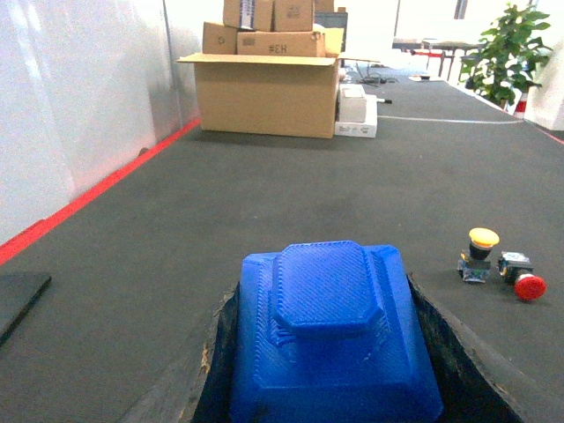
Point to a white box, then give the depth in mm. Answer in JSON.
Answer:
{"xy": [357, 115], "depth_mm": 1187}

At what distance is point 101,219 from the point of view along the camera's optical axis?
27.72 inches

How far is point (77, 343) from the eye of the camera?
0.437 metres

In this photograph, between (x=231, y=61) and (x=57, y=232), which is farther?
(x=231, y=61)

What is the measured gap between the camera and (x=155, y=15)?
1.078 m

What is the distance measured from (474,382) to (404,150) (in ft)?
3.626

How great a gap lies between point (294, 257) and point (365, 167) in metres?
0.909

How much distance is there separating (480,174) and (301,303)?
1005 millimetres

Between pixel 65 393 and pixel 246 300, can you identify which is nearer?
pixel 246 300

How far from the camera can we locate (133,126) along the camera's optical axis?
1.009m

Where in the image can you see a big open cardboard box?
(264, 92)

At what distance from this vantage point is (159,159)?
1004mm

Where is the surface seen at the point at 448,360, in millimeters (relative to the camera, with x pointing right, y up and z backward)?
(30, -27, -69)

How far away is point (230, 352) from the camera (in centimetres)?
7.2

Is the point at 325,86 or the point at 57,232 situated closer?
the point at 57,232

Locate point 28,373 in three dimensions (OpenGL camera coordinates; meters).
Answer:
(-0.295, -0.173, -0.400)

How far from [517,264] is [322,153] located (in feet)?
2.095

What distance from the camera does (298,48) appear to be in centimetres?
108.4

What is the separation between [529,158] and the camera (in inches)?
41.61
